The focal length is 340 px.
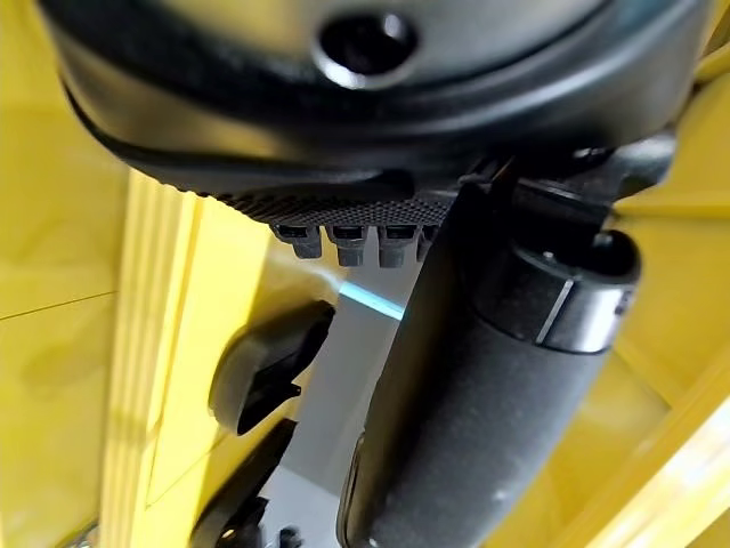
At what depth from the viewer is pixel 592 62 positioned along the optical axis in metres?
0.046

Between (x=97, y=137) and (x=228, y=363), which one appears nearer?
(x=97, y=137)

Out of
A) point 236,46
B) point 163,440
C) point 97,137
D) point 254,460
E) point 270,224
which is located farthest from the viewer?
point 254,460

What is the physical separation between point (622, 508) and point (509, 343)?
265mm

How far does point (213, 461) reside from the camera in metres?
0.502

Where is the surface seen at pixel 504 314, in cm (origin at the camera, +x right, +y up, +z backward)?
(2.1, -0.4, -5.8)

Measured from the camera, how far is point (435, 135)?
54mm

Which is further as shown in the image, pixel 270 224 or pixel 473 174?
pixel 270 224

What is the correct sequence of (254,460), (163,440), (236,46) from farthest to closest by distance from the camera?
(254,460), (163,440), (236,46)

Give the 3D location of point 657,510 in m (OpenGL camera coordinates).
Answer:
(0.183, -0.147, -0.227)

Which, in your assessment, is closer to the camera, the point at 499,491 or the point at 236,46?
the point at 236,46

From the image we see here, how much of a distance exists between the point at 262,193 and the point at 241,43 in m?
0.032

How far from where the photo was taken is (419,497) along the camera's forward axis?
0.075 metres

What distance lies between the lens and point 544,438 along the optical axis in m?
0.065

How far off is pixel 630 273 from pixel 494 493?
0.050m

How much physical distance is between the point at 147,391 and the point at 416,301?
13.52 inches

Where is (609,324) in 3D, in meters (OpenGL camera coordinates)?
(0.037, -0.006, -0.056)

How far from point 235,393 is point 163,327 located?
0.138m

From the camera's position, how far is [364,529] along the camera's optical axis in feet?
0.269

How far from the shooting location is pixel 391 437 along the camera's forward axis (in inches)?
2.97

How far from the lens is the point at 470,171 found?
0.062 meters

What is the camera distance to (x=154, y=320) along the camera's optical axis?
11.36 inches
